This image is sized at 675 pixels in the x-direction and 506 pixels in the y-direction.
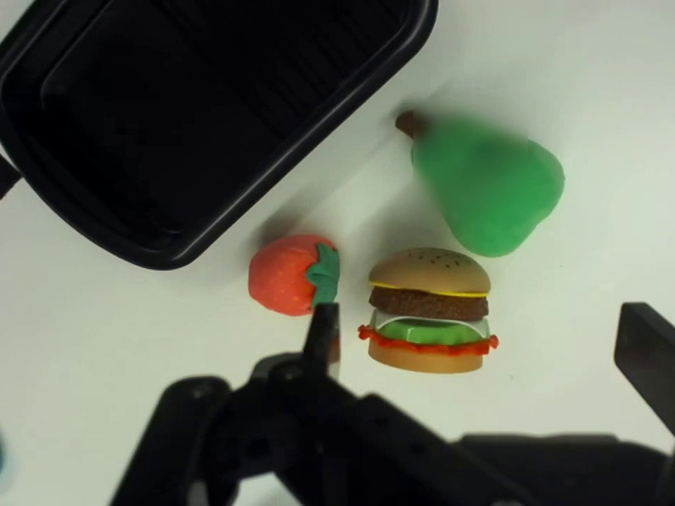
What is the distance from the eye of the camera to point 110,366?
14.99 inches

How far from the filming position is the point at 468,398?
35.0 cm

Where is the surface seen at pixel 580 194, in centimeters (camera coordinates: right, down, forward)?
(14.3, -3.5, 29.5)

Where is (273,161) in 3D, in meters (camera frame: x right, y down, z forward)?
(-0.034, -0.049, 0.282)

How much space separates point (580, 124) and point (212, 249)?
0.235m

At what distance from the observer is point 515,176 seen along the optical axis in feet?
0.773

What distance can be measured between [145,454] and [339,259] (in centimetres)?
24.0

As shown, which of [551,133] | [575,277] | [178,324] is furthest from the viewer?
[178,324]

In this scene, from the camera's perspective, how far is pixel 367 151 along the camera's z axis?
30.4cm

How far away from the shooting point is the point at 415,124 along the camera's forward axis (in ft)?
0.945

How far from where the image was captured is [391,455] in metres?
0.083

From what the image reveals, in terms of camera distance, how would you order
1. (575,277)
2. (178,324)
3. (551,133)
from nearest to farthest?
(551,133) < (575,277) < (178,324)

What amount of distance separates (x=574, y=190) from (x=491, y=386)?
142 millimetres

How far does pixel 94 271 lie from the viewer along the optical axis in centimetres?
35.7

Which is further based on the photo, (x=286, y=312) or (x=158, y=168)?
(x=158, y=168)

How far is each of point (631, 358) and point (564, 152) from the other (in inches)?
6.88

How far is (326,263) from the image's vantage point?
0.294m

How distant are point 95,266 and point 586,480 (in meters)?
0.340

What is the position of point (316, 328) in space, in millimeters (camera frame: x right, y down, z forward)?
(-5, 20, 138)

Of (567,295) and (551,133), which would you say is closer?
(551,133)

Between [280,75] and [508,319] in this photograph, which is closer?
[280,75]

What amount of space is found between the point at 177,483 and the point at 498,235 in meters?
0.195

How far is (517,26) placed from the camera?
270 mm
